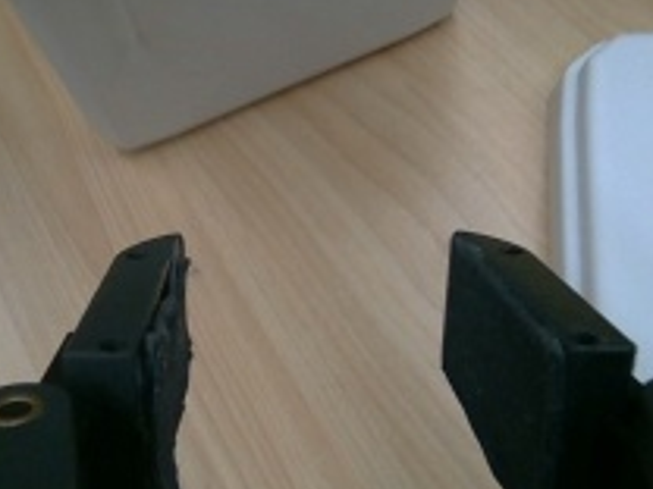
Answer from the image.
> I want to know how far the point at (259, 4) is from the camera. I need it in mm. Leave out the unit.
220
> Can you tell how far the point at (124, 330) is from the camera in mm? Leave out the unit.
76
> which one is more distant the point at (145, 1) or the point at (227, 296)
point at (227, 296)
